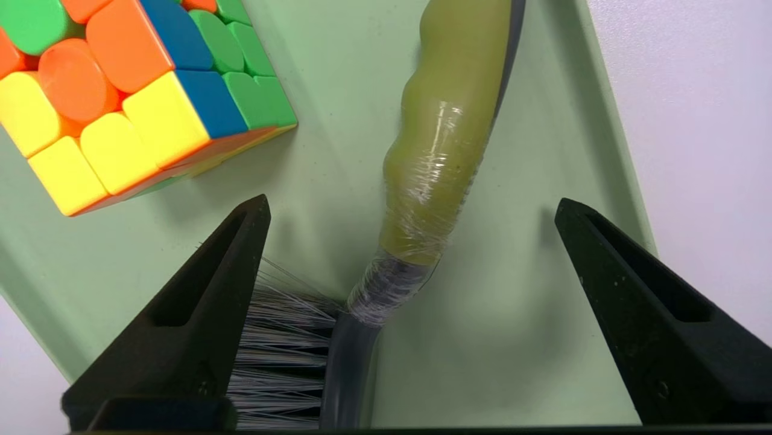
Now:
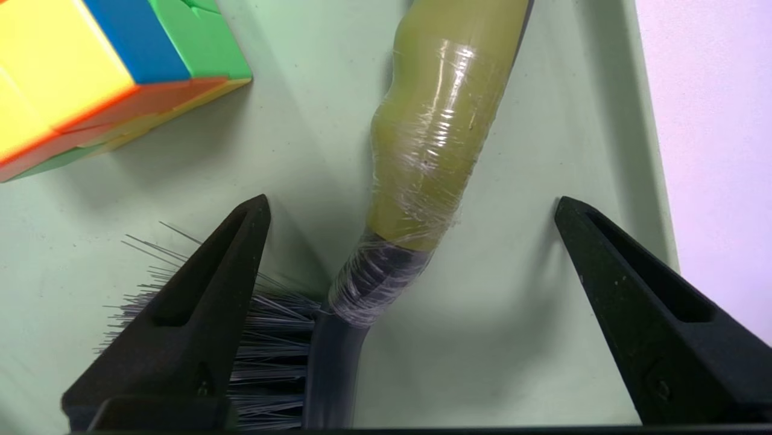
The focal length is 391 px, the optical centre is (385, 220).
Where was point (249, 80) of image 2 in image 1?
[295, 125]
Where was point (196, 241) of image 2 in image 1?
hidden
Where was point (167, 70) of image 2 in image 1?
[232, 127]
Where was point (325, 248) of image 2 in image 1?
[352, 261]
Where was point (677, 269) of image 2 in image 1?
hidden
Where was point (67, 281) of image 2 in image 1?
[155, 277]
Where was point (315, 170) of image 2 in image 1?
[345, 196]
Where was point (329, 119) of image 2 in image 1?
[356, 156]
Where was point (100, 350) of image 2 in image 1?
hidden
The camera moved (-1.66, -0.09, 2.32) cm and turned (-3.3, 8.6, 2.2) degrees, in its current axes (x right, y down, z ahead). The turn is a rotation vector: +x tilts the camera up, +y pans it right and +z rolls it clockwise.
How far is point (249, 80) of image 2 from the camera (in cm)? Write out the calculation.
Match in image 1: (295, 125)
Lens distortion: small
Without the rotation = (295, 125) rotated by (3.3, -8.6, -2.2) degrees = (224, 100)
Shift in x = 224 − 249 = -25 px
Pixels from centre = 224 − 385 = -161 px
Depth = (focal length × move right − pixels from centre × move ahead) ÷ shift = (391 × (-1.66) − (-161) × 2.32) ÷ (-25) = (-649.06 − (-373.52)) ÷ (-25) = -275.54 ÷ (-25) = 11.0 cm
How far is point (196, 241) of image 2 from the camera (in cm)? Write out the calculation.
Match in image 1: hidden, so can't triangulate
Estimated depth ≈ 13.5 cm
